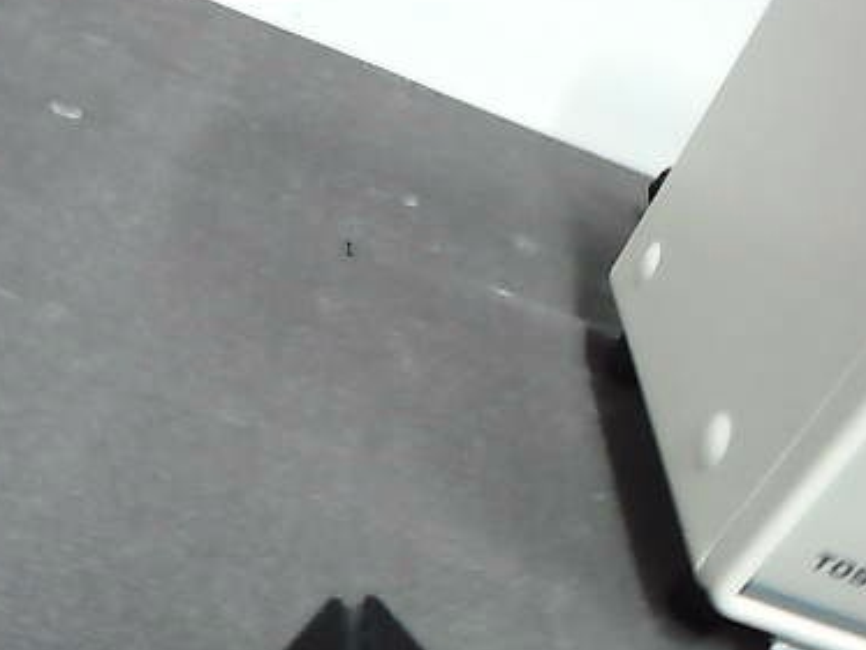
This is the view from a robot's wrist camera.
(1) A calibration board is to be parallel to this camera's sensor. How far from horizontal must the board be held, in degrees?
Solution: approximately 63 degrees
